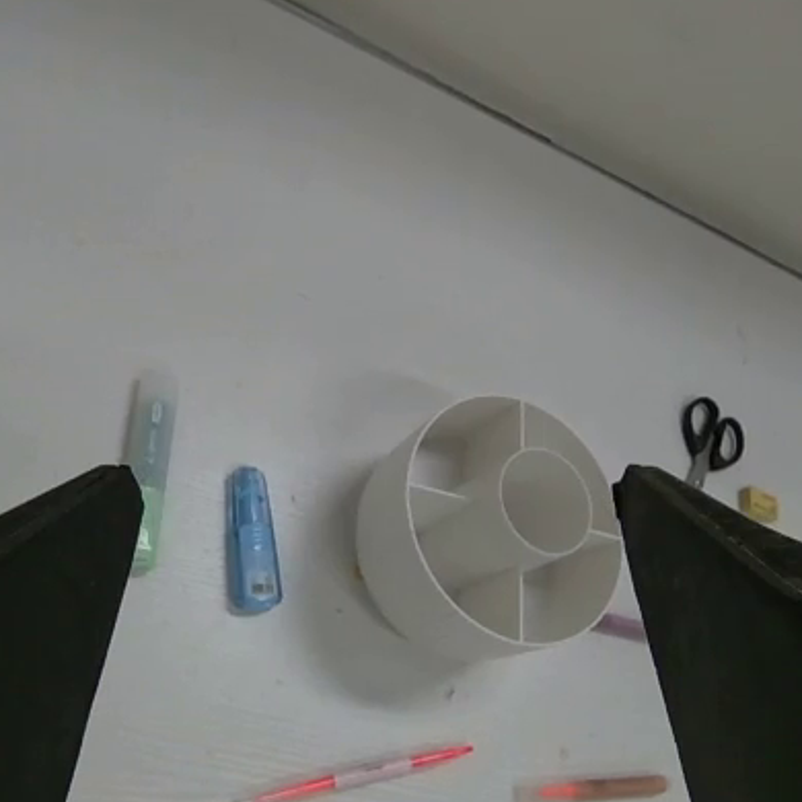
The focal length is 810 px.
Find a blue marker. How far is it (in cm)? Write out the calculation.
Location: (253, 564)
Opposite edges: (254, 469), (254, 611)
Span in the image = 611 − 469 = 142 px
Real span ≈ 8.2 cm
Depth = focal length × real span / span in the image = 810 × 8.2 / 142 = 46.8 cm
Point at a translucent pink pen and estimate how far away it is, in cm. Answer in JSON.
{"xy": [387, 770], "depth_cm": 45.5}
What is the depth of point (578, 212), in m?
0.75
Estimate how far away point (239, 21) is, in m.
0.65
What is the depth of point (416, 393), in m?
0.57
